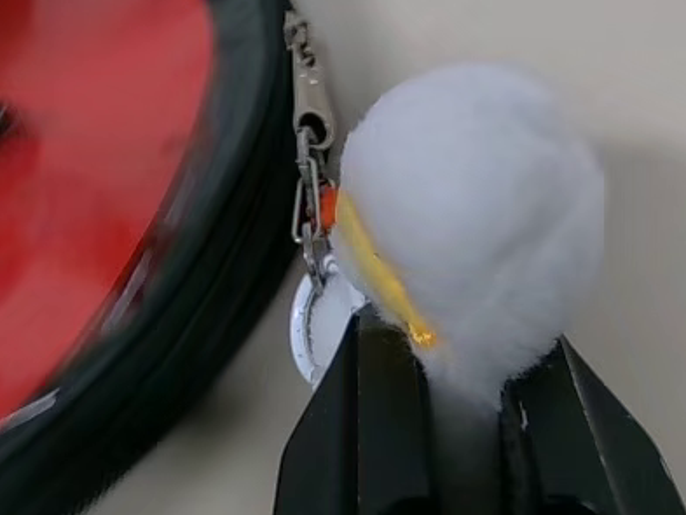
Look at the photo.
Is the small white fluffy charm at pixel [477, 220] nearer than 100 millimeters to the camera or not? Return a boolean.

True

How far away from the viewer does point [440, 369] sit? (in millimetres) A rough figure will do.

69 millimeters

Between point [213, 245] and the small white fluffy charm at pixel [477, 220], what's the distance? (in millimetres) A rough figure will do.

61 millimeters

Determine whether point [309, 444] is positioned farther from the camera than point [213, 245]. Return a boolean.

False

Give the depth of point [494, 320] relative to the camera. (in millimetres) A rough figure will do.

68 millimeters

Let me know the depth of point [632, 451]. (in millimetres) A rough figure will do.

63 millimeters

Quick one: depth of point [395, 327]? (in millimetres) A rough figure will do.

75 millimeters

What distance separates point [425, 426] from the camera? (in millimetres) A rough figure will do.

64 millimeters

